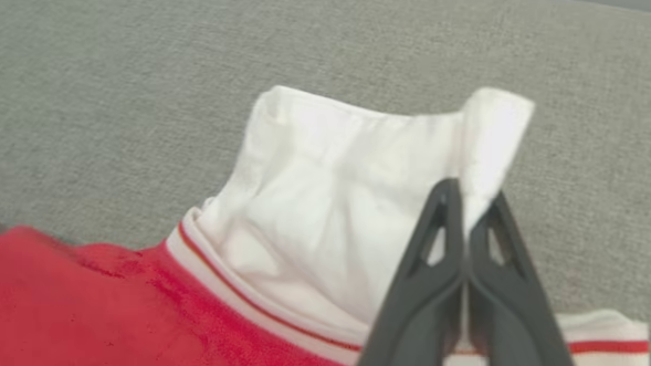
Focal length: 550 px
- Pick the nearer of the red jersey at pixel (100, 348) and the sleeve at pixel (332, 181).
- The sleeve.
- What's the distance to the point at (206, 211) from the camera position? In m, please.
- 0.195 meters.
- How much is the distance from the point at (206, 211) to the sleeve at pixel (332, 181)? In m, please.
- 0.059 meters.
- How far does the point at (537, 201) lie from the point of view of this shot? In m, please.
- 0.189 meters.
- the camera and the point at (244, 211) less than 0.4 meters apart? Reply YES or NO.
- YES.
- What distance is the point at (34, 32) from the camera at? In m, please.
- 0.317 meters.
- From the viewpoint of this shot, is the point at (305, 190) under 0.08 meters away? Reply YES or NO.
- NO.
